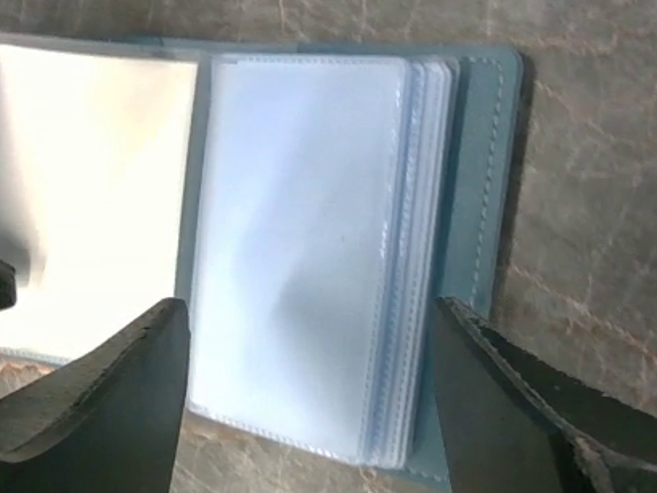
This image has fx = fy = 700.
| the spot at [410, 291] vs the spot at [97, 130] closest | The spot at [410, 291] |
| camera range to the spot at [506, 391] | 9.3 cm |
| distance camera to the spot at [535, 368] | 10.2 cm |
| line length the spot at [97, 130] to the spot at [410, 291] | 9.8 cm |
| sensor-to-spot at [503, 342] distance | 11.5 cm |
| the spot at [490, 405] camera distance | 9.9 cm |
